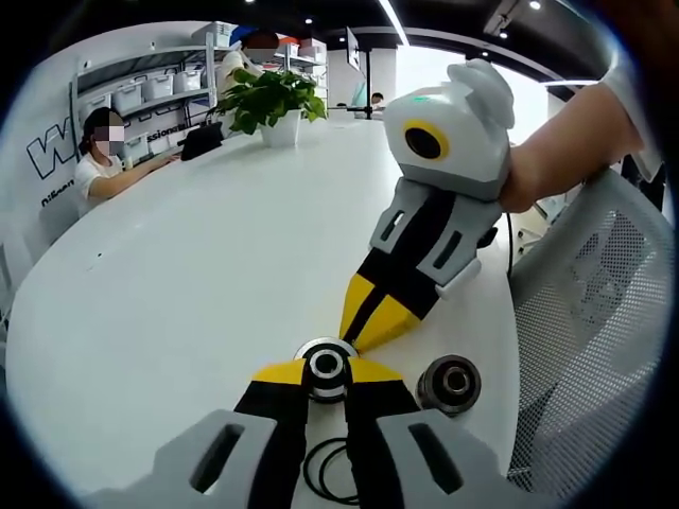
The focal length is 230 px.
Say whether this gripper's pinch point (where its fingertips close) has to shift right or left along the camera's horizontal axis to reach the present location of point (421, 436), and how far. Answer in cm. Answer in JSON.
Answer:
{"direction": "right", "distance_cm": 2.2}

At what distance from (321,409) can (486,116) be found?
0.645 feet

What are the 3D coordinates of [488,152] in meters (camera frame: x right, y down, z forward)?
(0.081, -0.057, 0.091)

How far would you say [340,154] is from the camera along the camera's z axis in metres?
0.566

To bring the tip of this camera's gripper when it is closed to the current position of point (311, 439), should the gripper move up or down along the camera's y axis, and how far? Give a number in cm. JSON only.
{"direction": "down", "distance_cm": 4.7}

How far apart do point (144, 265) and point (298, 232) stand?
22.3 cm

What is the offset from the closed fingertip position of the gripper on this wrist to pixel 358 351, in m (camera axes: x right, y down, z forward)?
(0.010, 0.002, 0.024)

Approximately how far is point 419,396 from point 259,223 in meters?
0.267

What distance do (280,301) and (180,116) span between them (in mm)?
2854

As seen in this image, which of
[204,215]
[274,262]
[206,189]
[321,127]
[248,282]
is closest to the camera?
[248,282]

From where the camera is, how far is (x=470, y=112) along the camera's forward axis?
8.2cm

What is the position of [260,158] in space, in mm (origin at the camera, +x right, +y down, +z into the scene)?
(-221, -290, 577)

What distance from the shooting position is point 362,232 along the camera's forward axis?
261 mm

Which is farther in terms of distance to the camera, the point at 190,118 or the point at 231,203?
the point at 190,118

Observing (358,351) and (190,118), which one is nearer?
(358,351)

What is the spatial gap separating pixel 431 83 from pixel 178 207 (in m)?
4.881

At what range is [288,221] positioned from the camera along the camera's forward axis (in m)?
0.286

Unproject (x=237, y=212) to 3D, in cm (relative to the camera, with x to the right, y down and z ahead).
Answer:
(-15.3, -7.1, 31.6)

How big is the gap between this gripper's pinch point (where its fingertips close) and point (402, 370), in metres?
0.049

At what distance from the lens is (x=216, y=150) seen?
0.807 metres

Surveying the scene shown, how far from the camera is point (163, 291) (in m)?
0.191

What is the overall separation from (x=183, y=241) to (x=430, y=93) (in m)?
0.324

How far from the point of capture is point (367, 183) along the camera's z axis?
38.6 cm

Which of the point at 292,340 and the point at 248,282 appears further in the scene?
the point at 248,282

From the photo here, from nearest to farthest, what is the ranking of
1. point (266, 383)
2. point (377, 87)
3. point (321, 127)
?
point (266, 383) < point (321, 127) < point (377, 87)

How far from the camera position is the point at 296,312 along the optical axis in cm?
17.6

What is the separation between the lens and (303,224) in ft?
0.919
